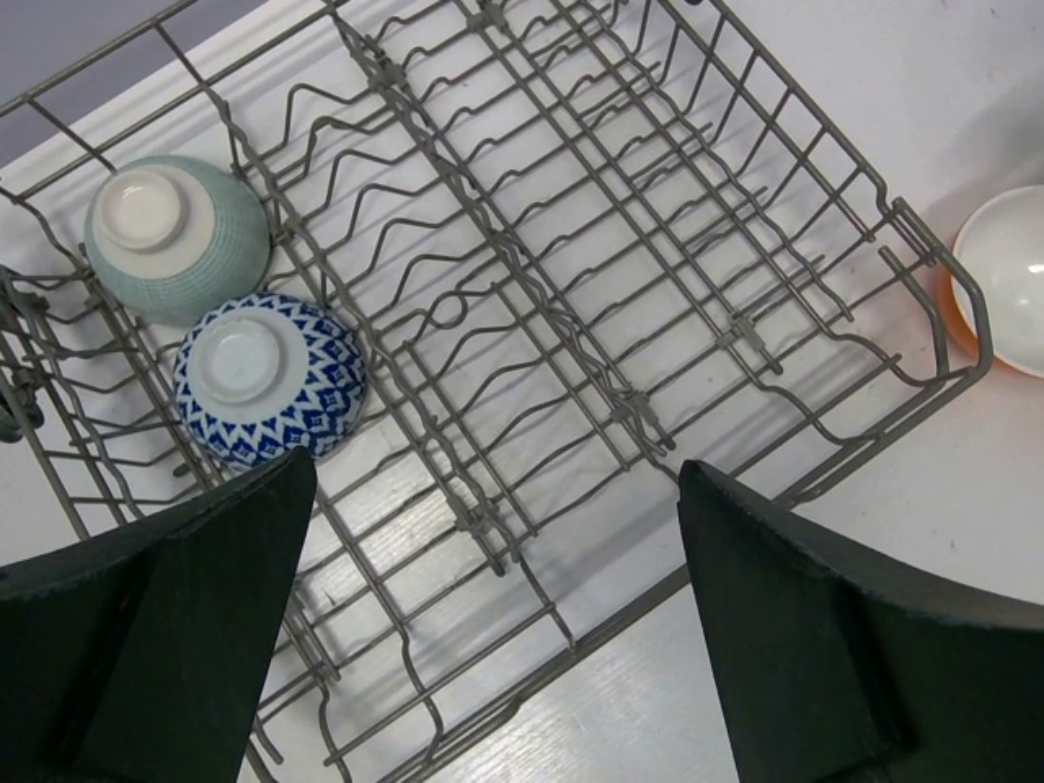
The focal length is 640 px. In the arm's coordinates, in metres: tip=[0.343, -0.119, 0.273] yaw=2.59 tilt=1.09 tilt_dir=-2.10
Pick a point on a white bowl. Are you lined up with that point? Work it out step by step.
White bowl: at (999, 245)
Spot straight below the gripper: (522, 510)
Offset right in the picture ≈ 0.310 m
Offset up in the picture ≈ 0.175 m
Picture right, in the arm's axes = (cos(yaw), sin(yaw)) = (cos(2.59), sin(2.59)) = (-0.852, 0.524)
Picture up, in the arm's axes = (-sin(yaw), cos(yaw)) = (-0.524, -0.852)
Move = offset right × picture right + offset up × picture up = 0.310 × (-0.852, 0.524) + 0.175 × (-0.524, -0.852) = (-0.356, 0.013) m
New position = tip + move = (0.343, -0.119) + (-0.356, 0.013) = (-0.013, -0.106) m
Distance to move = √((-0.356)² + 0.013²) = 0.356 m
Lined up (within 0.02 m)? 0.356 ≥ 0.02, so no
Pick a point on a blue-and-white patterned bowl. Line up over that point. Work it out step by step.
Blue-and-white patterned bowl: at (269, 371)
Spot straight below the gripper: (522, 510)
Offset right in the picture ≈ -0.140 m
Offset up in the picture ≈ 0.071 m
Picture right, in the arm's axes = (cos(yaw), sin(yaw)) = (cos(2.59), sin(2.59)) = (-0.852, 0.524)
Picture up, in the arm's axes = (-sin(yaw), cos(yaw)) = (-0.524, -0.852)
Move = offset right × picture right + offset up × picture up = -0.140 × (-0.852, 0.524) + 0.071 × (-0.524, -0.852) = (0.082, -0.134) m
New position = tip + move = (0.343, -0.119) + (0.082, -0.134) = (0.425, -0.253) m
Distance to move = √(0.082² + (-0.134)²) = 0.157 m
Lined up before the move (within 0.02 m)? 0.157 ≥ 0.02, so no
